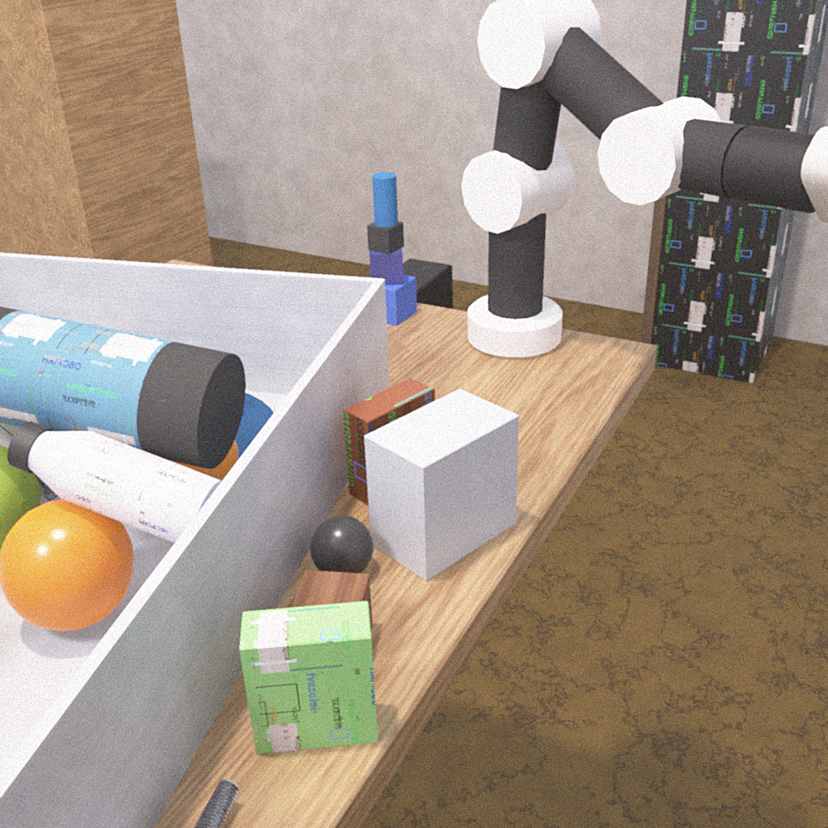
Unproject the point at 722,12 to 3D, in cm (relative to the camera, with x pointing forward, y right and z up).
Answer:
(234.5, 76.1, 99.0)

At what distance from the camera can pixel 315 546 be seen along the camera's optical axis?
24.67 inches

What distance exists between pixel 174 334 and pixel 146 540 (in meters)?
0.25

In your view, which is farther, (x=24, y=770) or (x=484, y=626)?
(x=484, y=626)

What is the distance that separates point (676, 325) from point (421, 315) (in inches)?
75.30

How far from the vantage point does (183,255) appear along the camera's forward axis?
2.65 m

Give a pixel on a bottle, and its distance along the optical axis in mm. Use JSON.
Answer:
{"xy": [113, 478], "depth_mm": 561}

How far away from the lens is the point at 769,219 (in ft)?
8.26

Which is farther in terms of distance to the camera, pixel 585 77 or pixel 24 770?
pixel 585 77

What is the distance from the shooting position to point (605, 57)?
775 mm

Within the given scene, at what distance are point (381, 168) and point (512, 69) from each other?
107.72 inches

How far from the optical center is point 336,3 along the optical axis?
324.8 centimetres

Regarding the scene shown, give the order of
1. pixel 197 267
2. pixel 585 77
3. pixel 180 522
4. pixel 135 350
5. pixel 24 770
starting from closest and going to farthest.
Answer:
pixel 24 770 < pixel 180 522 < pixel 135 350 < pixel 585 77 < pixel 197 267

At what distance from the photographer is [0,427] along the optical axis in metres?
0.70

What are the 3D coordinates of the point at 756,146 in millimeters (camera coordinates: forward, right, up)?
(697, 251, 197)

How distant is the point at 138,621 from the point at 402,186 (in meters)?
3.14

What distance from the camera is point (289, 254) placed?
3.80 m

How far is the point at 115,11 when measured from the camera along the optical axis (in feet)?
7.41
